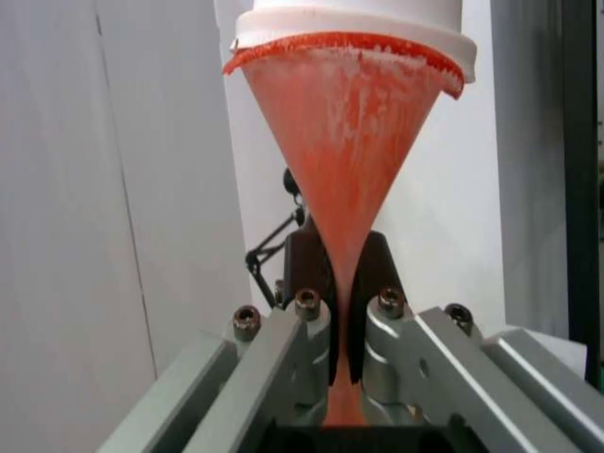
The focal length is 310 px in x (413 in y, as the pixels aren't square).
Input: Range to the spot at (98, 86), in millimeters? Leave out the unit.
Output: 898
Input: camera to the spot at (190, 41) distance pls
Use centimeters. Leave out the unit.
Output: 102.5
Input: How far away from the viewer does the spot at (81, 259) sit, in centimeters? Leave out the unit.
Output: 90.2
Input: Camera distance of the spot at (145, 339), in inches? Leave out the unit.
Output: 40.0
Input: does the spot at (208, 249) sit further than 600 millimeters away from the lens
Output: yes
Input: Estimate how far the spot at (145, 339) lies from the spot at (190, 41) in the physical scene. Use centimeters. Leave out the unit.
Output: 77.5
